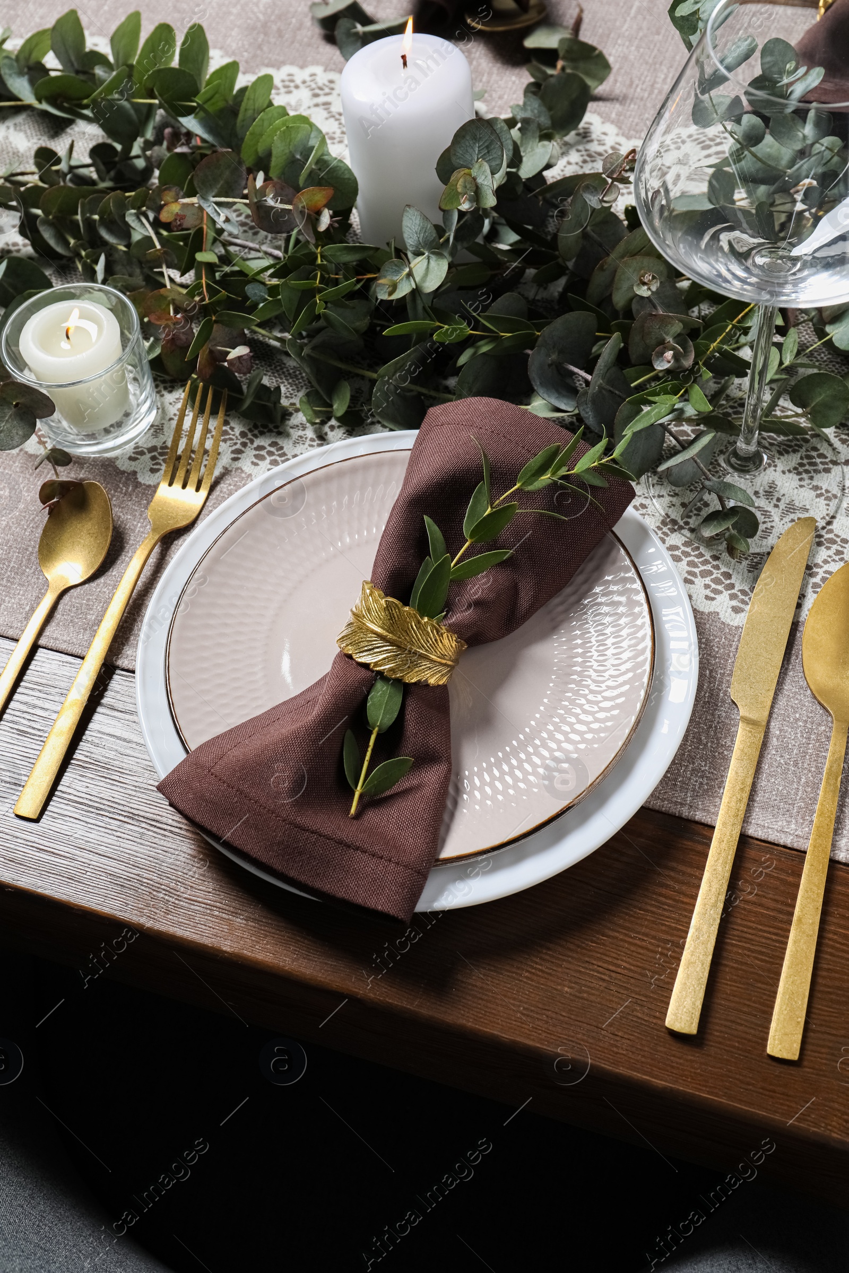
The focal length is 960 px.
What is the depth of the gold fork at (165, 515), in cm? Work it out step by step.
Opposite edges: (212, 391), (36, 817)
True span across the view ≈ 28.0 cm
Span in pixels = sqrt((212 - 36)^2 + (817 - 391)^2) = 461 px
Distance = focal length * true span / span in pixels = 960 * 28.0 / 461 = 58.3 cm
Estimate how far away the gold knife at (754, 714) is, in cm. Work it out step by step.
Opposite edges: (796, 522), (676, 1033)
True span across the view ≈ 29.1 cm
Span in pixels = sqrt((796 - 676)^2 + (1033 - 522)^2) = 525 px
Distance = focal length * true span / span in pixels = 960 * 29.1 / 525 = 53.2 cm
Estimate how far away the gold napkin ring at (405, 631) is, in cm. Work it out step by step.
Opposite edges: (350, 613), (451, 673)
True span across the view ≈ 6.0 cm
Span in pixels = sqrt((451 - 350)^2 + (673 - 613)^2) = 117 px
Distance = focal length * true span / span in pixels = 960 * 6.0 / 117 = 49.2 cm
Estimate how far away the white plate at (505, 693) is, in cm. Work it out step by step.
Opposite edges: (135, 668), (697, 668)
True span across the view ≈ 29.7 cm
Span in pixels = 697 - 135 = 562 px
Distance = focal length * true span / span in pixels = 960 * 29.7 / 562 = 50.7 cm
